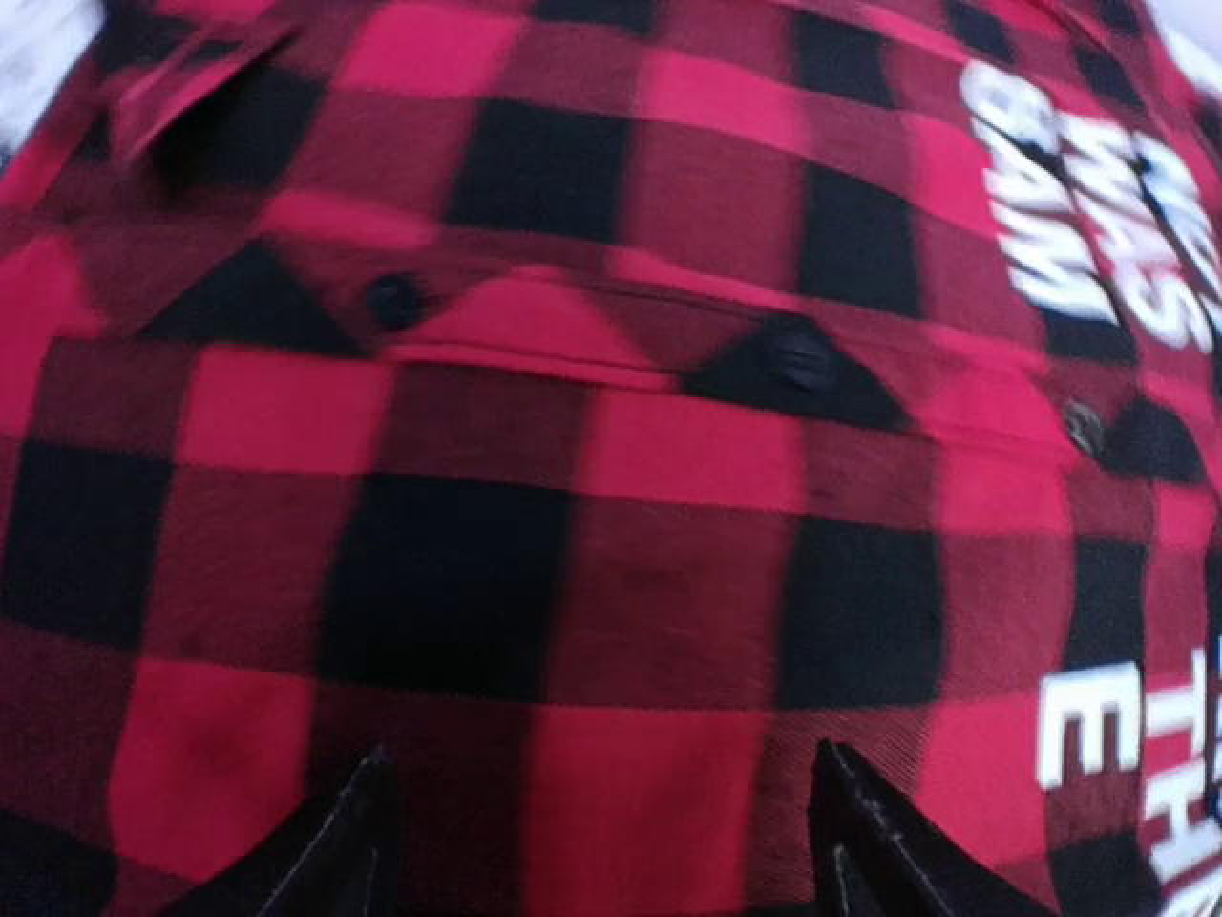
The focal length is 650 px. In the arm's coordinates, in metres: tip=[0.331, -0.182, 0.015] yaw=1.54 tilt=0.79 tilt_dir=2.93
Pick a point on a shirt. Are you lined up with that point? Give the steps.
Shirt: at (587, 405)
Going straight down, the gripper lands at: (598, 769)
Offset right in the picture ≈ -0.002 m
Offset up in the picture ≈ 0.065 m
Picture right, in the arm's axes = (cos(yaw), sin(yaw)) = (cos(1.54), sin(1.54)) = (0.031, 1.000)
Picture up, in the arm's axes = (-sin(yaw), cos(yaw)) = (-1.000, 0.031)
Move = offset right × picture right + offset up × picture up = -0.002 × (0.031, 1.000) + 0.065 × (-1.000, 0.031) = (-0.065, 0.000) m
Goal = tip + move = (0.331, -0.182) + (-0.065, 0.000) = (0.266, -0.182) m
Distance to move = √((-0.065)² + 0.000²) = 0.065 m
Lined up (within 0.02 m)? 0.065 ≥ 0.02, so no
